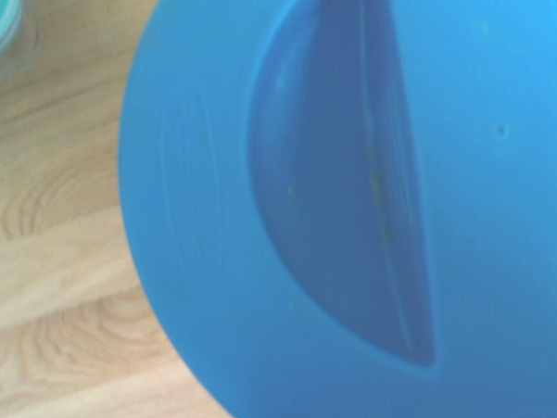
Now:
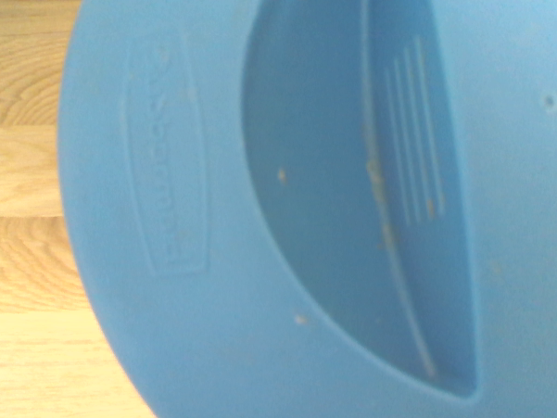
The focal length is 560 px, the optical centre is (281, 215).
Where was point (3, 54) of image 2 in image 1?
[15, 171]
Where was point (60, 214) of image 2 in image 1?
[104, 295]
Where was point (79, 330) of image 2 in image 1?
[147, 388]
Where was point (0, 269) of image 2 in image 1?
[68, 354]
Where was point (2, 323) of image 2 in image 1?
[84, 399]
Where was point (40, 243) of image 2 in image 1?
[94, 323]
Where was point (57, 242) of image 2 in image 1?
[108, 318]
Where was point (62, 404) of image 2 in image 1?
out of view
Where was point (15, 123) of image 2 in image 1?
[43, 228]
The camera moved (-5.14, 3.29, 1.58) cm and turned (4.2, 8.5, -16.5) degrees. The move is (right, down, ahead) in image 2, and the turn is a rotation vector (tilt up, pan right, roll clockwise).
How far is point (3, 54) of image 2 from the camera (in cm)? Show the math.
In image 1: (15, 171)
Lens distortion: small
Corrected for the turn = (15, 171) rotated by (-4.2, -8.5, 16.5) degrees = (-71, 118)
Disparity in x = -71 − 3 = -74 px
Pixels from centre = -71 − 281 = -352 px
Depth = (focal length × move right − pixels from centre × move ahead) ÷ disparity = (560 × (-5.14) − (-352) × 1.58) ÷ (-74) = (-2878.4 − (-556.16)) ÷ (-74) = -2322.24 ÷ (-74) = 31.4 cm
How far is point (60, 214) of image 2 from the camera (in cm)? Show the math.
In image 1: (104, 295)
Lens distortion: small
Corrected for the turn = (104, 295) rotated by (-4.2, -8.5, 16.5) degrees = (-17, 273)
Disparity in x = -17 − 60 = -77 px
Pixels from centre = -17 − 281 = -298 px
Depth = (focal length × move right − pixels from centre × move ahead) ÷ disparity = (560 × (-5.14) − (-298) × 1.58) ÷ (-77) = (-2878.4 − (-470.84)) ÷ (-77) = -2407.56 ÷ (-77) = 31.3 cm
